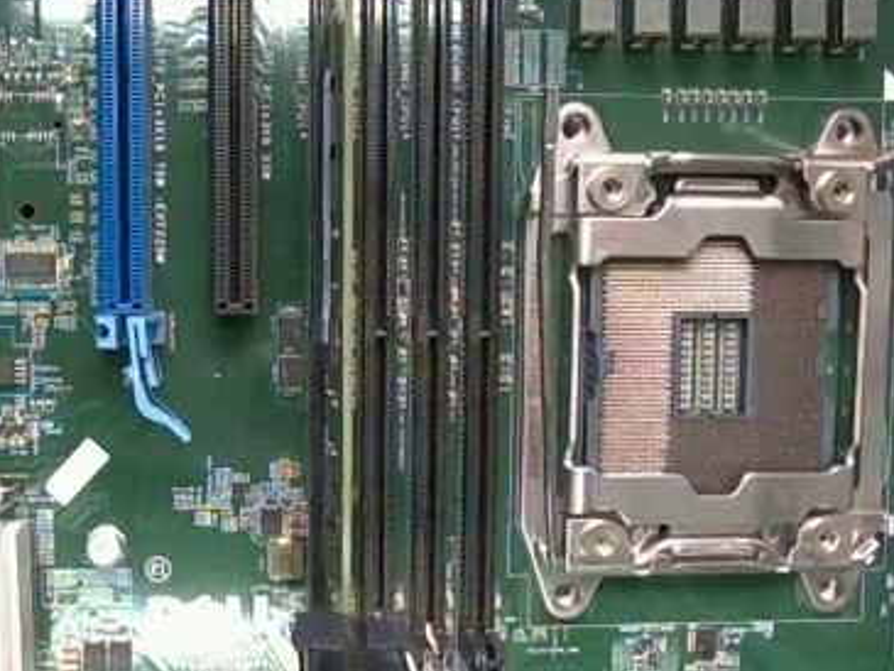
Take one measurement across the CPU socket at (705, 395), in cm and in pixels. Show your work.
True size ≈ 8.3 cm
Endpoints: (704, 570), (708, 154)
Size in the image = √((708 − 704)² + (570 − 154)²) = 416 px
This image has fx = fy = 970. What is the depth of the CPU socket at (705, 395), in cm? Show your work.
Depth = focal length × true size ÷ size in the image = 970 × 8.3 ÷ 416 = 19.4 cm
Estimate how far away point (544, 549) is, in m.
0.195
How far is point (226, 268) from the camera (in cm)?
18.5
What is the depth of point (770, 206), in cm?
18.9
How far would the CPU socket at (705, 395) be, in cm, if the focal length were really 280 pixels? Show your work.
Depth = focal length × true size ÷ size in the image = 280 × 8.3 ÷ 416 = 5.6 cm
